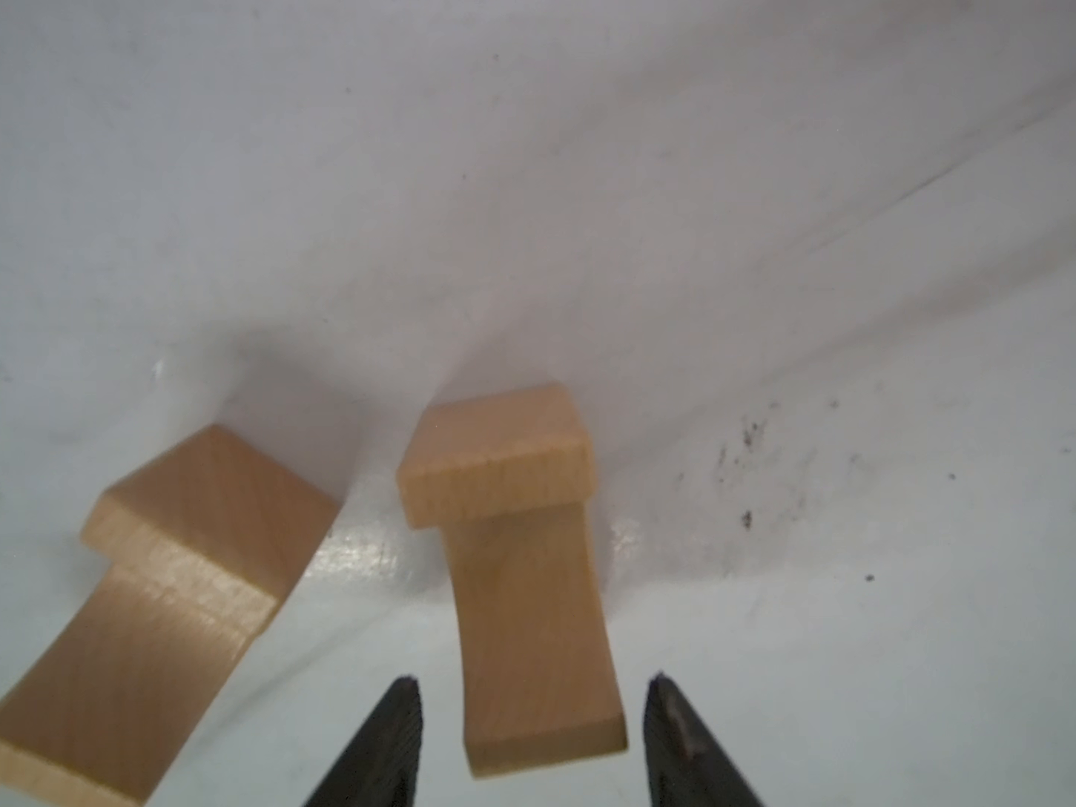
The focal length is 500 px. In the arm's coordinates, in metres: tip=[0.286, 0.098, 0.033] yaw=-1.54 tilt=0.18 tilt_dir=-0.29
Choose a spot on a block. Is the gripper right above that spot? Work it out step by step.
Block: at (500, 452)
Spot straight below the gripper: (523, 705)
Error right in the picture ≈ -0.003 m
Error up in the picture ≈ 0.050 m
Picture right, in the arm's axes = (cos(yaw), sin(yaw)) = (cos(-1.54), sin(-1.54)) = (0.031, -1.000)
Picture up, in the arm's axes = (-sin(yaw), cos(yaw)) = (1.000, 0.031)
Move = error right · picture right + error up · picture up = -0.003 · (0.031, -1.000) + 0.050 · (1.000, 0.031) = (0.050, 0.005) m
Goal = tip + move = (0.286, 0.098) + (0.050, 0.005) = (0.336, 0.103) m
Distance to move = √(0.050² + 0.005²) = 0.050 m
Lined up (within 0.02 m)? 0.050 ≥ 0.02, so no
